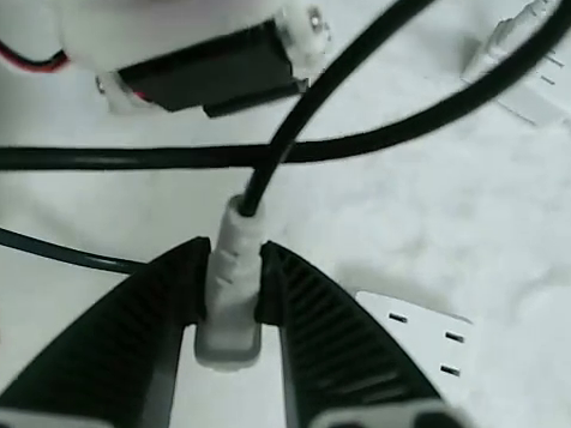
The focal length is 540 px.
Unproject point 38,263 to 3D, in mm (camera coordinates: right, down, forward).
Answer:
(-93, 19, 200)

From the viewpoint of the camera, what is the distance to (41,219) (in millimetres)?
205

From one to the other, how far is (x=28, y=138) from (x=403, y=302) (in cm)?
16.7

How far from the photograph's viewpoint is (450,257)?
9.40 inches

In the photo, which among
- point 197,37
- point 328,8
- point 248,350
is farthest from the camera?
point 328,8

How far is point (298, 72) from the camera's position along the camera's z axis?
10.2cm

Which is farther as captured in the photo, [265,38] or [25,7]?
[25,7]

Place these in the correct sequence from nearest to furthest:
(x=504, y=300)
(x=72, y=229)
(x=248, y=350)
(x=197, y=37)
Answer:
(x=197, y=37), (x=248, y=350), (x=72, y=229), (x=504, y=300)

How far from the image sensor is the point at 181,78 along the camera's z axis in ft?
0.310

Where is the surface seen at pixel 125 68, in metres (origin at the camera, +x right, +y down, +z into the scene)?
(-0.028, -0.025, 0.091)

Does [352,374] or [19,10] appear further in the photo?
[19,10]

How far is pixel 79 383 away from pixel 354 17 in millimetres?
243

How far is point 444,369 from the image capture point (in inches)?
8.64

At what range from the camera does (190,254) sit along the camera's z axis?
12.7cm

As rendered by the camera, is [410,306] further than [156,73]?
Yes

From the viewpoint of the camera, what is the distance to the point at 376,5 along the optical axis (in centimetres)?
28.7

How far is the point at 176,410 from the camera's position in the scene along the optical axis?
0.639 ft

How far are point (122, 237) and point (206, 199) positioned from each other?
3.7 cm

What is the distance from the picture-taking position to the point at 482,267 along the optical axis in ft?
0.785

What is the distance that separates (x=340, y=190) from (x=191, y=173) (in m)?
0.065

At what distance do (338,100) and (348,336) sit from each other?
6.91 inches

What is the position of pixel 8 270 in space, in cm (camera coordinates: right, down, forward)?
(-10.3, 2.1, 19.7)

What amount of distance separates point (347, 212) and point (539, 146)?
4.07 inches
